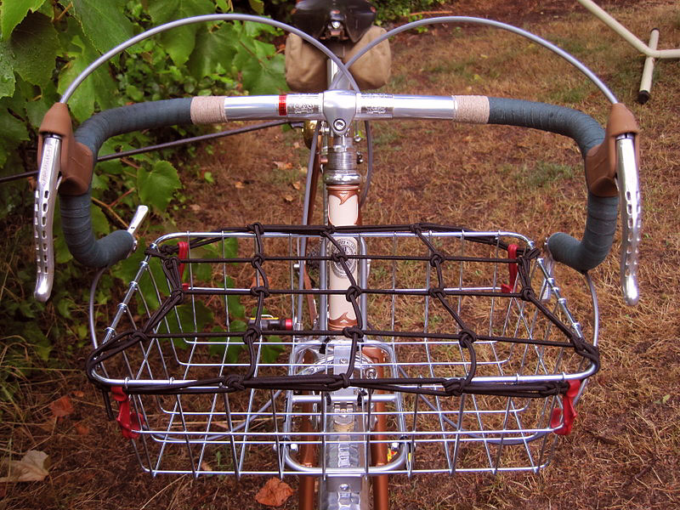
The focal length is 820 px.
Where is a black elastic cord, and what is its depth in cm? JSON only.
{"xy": [354, 330], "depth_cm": 56.5}
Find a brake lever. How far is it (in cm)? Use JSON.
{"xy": [628, 215], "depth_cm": 54.7}
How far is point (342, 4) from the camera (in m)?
0.814
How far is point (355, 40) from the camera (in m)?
0.837
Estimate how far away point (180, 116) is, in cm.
70.0
